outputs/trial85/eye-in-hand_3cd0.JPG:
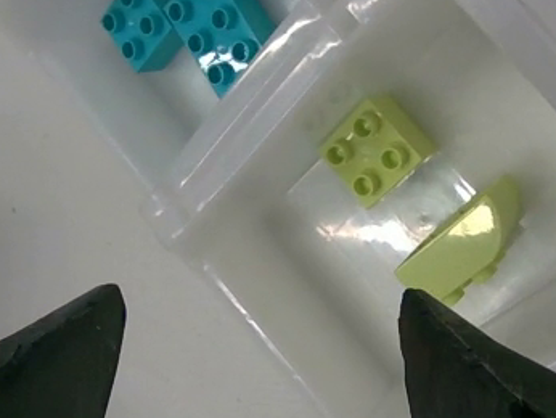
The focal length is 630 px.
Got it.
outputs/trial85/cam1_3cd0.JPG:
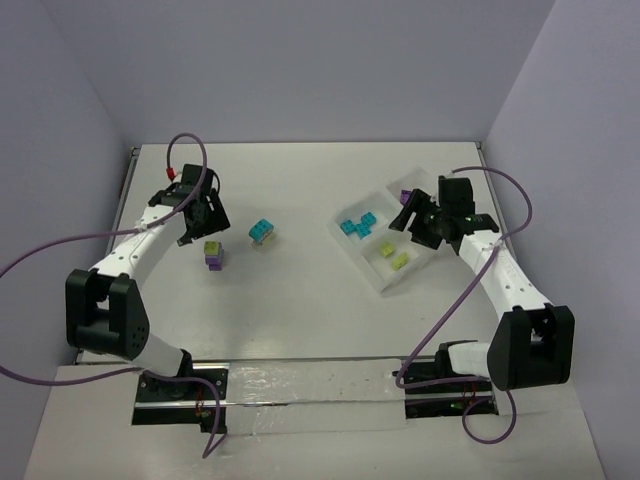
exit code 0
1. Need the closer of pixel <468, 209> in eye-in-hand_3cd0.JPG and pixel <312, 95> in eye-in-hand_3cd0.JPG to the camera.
Pixel <312, 95> in eye-in-hand_3cd0.JPG
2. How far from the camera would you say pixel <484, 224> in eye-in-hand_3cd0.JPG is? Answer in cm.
About 21.1 centimeters
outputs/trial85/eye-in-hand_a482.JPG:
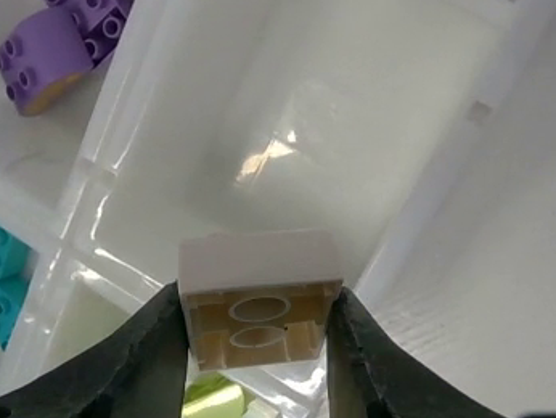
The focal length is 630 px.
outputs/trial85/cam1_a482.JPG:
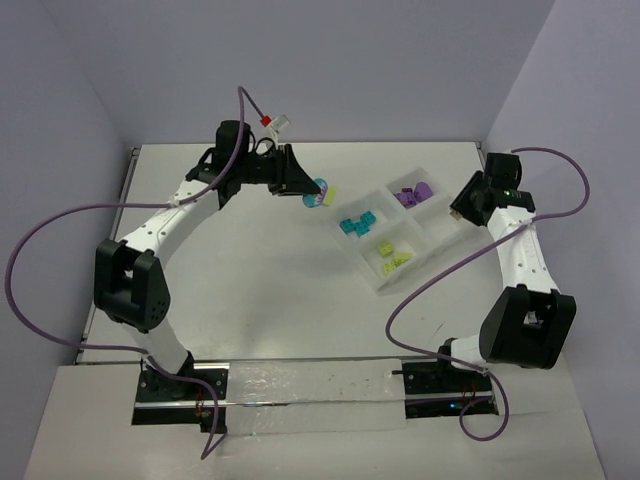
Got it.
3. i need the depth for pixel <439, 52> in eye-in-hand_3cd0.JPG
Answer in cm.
About 23.3 centimeters
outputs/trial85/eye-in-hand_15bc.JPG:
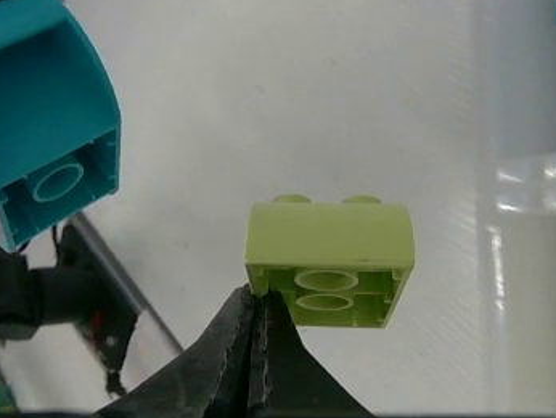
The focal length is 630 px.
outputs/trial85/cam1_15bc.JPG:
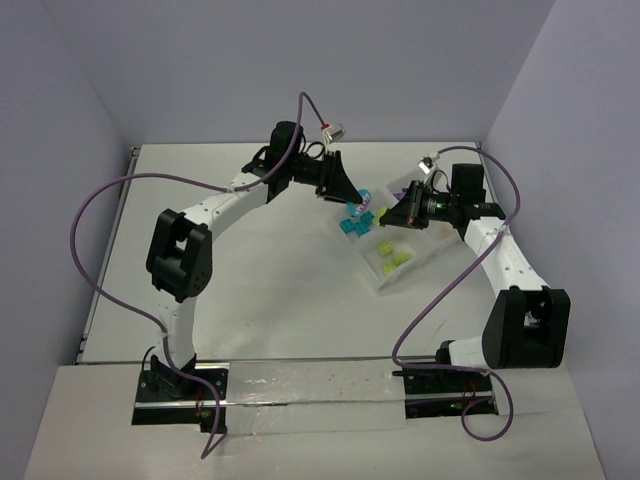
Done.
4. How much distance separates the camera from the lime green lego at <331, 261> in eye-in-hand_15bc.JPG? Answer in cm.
About 12.4 centimeters
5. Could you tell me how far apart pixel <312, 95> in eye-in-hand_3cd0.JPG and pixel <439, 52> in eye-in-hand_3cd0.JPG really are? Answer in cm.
About 7.3 centimeters
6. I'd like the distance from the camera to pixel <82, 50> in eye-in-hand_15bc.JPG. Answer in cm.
About 12.8 centimeters
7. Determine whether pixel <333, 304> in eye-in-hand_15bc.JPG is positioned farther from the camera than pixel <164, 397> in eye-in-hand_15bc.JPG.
Yep
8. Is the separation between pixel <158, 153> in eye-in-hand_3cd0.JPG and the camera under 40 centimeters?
Yep
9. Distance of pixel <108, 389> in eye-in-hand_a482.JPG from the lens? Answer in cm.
About 8.4 centimeters
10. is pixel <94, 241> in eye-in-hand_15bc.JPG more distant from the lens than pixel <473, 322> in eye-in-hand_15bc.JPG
Yep
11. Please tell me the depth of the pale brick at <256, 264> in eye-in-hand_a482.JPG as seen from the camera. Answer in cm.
About 13.0 centimeters
